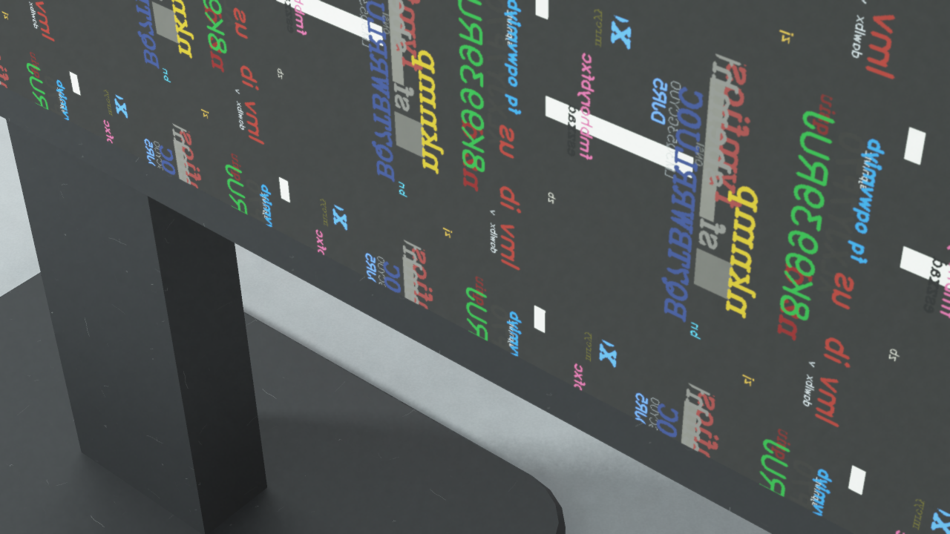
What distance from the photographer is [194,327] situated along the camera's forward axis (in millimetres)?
444

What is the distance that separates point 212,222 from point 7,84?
7.1 cm

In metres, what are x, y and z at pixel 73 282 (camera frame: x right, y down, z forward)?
(-0.110, 0.004, 0.460)

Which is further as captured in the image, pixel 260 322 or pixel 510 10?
pixel 260 322

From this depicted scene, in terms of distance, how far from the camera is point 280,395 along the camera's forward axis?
1.742 feet

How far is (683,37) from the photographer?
259 millimetres

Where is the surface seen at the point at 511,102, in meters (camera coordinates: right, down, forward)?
(0.006, -0.029, 0.292)

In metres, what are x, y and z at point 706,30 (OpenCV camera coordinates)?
(0.035, -0.036, 0.255)

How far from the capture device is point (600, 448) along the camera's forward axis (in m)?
0.524

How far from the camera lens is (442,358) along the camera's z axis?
559 mm

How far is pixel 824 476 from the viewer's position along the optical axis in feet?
0.942

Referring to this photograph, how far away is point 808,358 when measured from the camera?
276 mm

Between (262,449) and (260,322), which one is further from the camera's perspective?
(260,322)

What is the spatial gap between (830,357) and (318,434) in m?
0.269

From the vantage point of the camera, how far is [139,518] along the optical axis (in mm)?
491

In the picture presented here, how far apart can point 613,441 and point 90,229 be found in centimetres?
17.7

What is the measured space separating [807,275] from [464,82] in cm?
7.1

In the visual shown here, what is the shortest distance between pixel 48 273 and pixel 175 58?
5.26 inches

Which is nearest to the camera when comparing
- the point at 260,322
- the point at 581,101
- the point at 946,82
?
the point at 946,82

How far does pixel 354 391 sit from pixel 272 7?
0.745 feet

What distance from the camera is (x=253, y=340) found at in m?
0.553

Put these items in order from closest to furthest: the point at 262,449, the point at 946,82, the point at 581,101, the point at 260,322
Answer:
the point at 946,82
the point at 581,101
the point at 262,449
the point at 260,322

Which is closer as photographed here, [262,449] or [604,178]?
[604,178]
